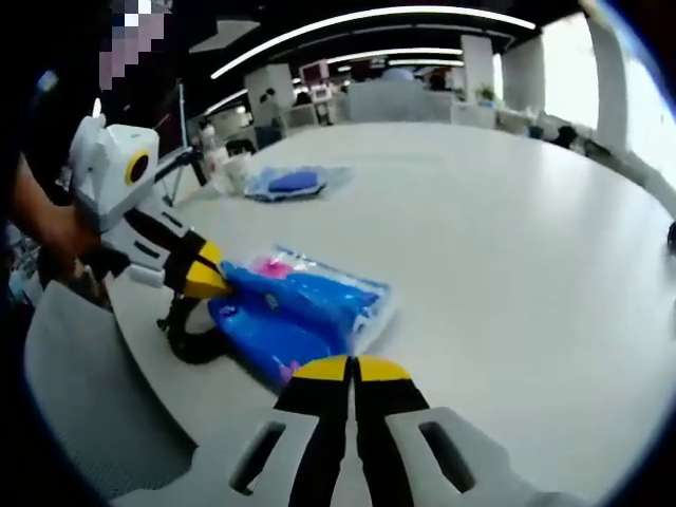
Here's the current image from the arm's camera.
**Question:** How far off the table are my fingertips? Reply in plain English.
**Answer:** The tips are 2.9 cm up.

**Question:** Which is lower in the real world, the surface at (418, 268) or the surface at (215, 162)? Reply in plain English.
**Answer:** The surface at (418, 268) is lower.

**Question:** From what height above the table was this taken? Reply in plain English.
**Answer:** It's 15.6 cm up.

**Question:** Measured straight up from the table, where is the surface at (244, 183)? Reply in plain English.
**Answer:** Its height is 2.4 cm.

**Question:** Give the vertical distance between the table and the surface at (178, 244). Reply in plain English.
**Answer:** It's 8.8 cm up.

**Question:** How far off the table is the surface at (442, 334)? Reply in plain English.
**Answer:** Its height is 0.0 cm.

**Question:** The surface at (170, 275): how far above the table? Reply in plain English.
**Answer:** It's 8.1 cm up.

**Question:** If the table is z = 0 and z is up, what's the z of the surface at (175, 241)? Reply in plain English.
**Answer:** Its height is 9.0 cm.

